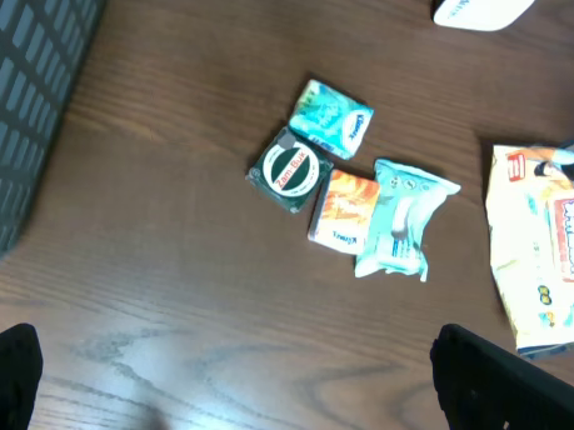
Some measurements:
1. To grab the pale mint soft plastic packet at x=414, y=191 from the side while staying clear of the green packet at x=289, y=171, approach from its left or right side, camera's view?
right
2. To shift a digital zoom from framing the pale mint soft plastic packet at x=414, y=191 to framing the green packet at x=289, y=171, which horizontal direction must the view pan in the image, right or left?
left
